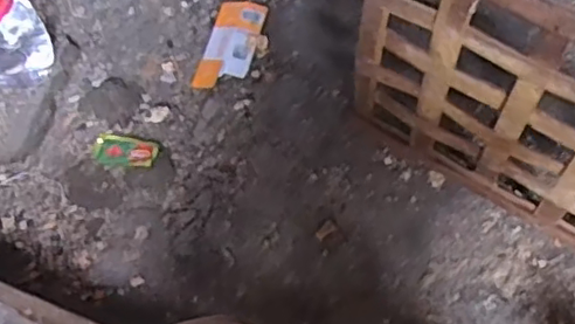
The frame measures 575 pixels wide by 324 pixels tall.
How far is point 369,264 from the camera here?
2.532 ft

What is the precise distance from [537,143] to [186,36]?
0.486 m

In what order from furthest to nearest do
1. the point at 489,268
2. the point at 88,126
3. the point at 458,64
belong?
1. the point at 88,126
2. the point at 489,268
3. the point at 458,64

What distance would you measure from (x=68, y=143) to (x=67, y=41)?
5.59 inches

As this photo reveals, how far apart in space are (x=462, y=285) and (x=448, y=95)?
8.82 inches

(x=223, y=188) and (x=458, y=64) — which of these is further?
(x=223, y=188)

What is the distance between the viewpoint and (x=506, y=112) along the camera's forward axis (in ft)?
2.117

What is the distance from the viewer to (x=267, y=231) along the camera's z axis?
79.4 centimetres

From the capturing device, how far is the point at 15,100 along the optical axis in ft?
2.914

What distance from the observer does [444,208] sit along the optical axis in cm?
80.8

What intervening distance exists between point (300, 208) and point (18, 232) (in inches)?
12.80

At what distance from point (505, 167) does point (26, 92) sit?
1.922ft

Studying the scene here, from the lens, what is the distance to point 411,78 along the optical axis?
0.703 metres

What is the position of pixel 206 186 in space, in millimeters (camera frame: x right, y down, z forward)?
(-95, 29, 824)

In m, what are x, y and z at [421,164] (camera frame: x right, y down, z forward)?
(0.157, 0.003, 0.816)

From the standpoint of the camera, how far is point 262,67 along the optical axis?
0.897 metres

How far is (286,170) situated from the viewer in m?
0.831

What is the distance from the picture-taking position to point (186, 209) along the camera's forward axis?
0.806 meters

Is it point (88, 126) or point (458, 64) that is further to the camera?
point (88, 126)

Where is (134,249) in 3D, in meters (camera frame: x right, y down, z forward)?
(-0.170, 0.098, 0.787)

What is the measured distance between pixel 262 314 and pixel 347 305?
0.306 feet

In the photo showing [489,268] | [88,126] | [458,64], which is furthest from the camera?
[88,126]
